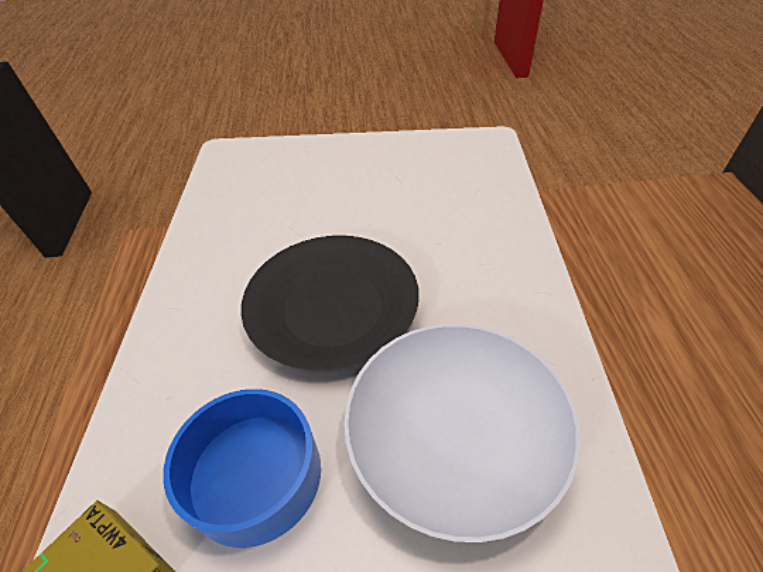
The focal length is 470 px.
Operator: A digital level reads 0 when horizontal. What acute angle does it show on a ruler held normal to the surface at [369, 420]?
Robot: About 44°.
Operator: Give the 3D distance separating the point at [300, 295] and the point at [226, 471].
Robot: About 18.2 centimeters.
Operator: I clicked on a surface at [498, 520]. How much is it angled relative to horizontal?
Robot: About 49°.
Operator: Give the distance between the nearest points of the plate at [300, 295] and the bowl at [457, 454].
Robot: About 1.4 centimeters.
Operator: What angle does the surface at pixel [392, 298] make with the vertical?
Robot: About 63°.
